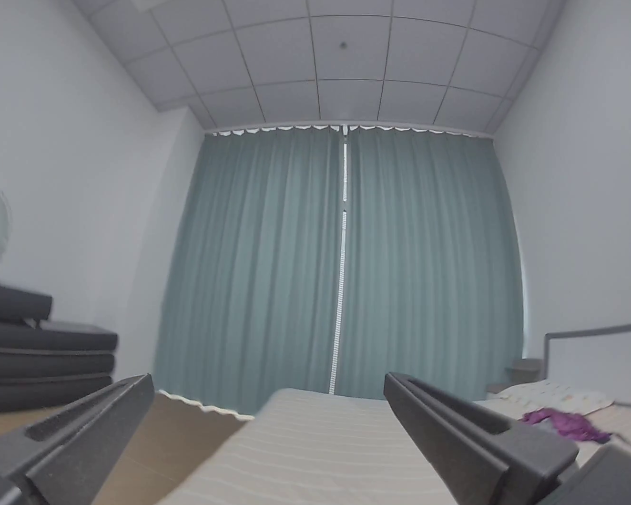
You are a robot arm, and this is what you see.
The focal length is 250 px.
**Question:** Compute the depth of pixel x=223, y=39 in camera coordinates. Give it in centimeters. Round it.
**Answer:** 153 cm

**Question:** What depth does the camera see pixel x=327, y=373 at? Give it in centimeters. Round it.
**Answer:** 184 cm

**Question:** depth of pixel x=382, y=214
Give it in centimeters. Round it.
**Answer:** 218 cm

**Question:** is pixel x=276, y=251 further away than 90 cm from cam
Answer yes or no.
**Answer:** yes

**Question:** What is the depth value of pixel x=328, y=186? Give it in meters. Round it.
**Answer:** 2.30 m

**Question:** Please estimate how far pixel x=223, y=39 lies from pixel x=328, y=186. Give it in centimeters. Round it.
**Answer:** 156 cm

